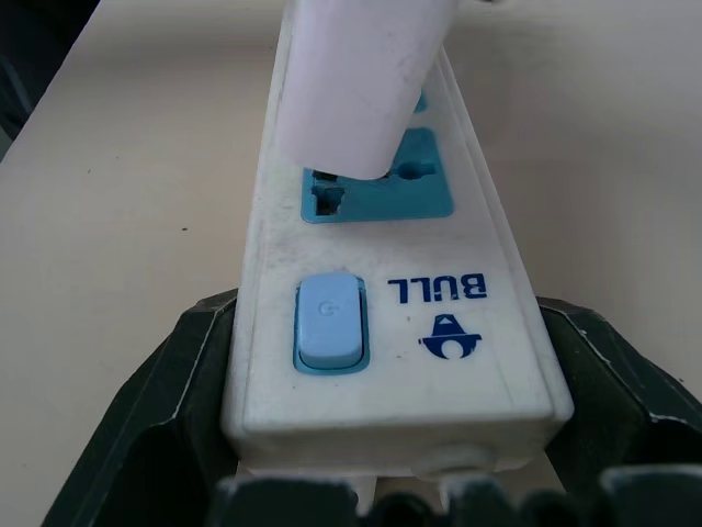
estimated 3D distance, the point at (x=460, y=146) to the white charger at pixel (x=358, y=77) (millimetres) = 44
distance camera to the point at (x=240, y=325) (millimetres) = 75
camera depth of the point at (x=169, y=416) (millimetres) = 57
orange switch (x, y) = not in the image
